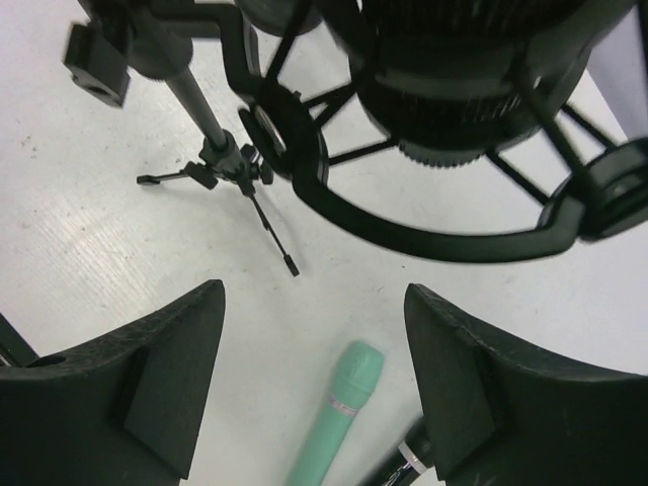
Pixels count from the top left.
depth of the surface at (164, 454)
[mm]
Around 93mm

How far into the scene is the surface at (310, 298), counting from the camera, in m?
Around 0.436m

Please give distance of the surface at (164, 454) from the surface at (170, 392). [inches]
Around 0.5in

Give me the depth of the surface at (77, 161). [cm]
Around 39.0cm

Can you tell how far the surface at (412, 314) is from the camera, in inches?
Around 5.4in

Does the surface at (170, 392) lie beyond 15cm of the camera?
No

